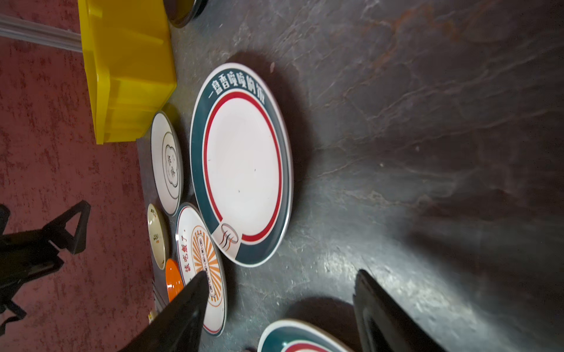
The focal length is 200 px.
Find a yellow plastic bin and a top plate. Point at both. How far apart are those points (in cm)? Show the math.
Yellow plastic bin: pixel (124, 27), depth ~ 27.2 cm
Top plate: pixel (167, 167), depth ~ 38.9 cm
Offset in the image plane ~ 18.0 cm
Depth offset = 38.9 - 27.2 = 11.7 cm
Total distance = sqrt(offset in the image plane**2 + depth offset**2) = sqrt(18.0**2 + 11.7**2) = 21.5 cm
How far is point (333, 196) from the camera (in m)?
0.134
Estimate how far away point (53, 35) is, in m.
0.541
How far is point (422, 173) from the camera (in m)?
0.097
